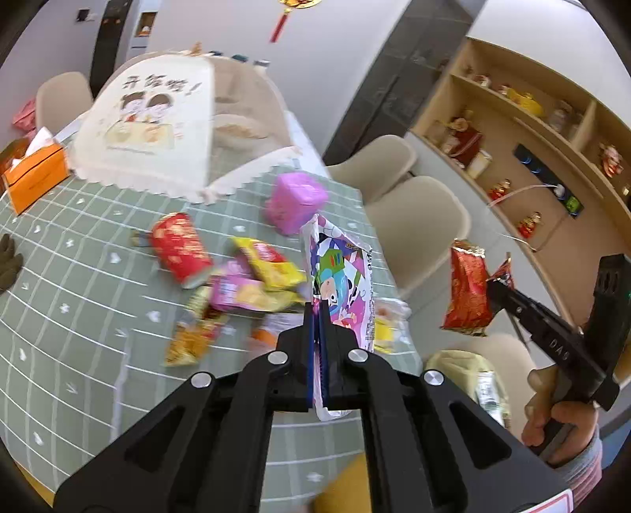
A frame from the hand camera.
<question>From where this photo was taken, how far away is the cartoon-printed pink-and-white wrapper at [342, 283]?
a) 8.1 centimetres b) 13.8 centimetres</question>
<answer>b</answer>
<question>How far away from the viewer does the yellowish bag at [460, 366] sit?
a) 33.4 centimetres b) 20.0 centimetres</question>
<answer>a</answer>
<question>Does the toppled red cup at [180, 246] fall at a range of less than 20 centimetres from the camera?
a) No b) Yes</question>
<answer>a</answer>
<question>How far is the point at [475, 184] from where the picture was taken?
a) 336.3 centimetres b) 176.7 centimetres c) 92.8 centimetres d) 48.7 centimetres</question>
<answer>c</answer>
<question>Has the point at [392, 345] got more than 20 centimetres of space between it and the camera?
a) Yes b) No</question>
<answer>a</answer>
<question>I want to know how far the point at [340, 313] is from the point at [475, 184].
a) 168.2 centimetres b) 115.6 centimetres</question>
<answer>b</answer>
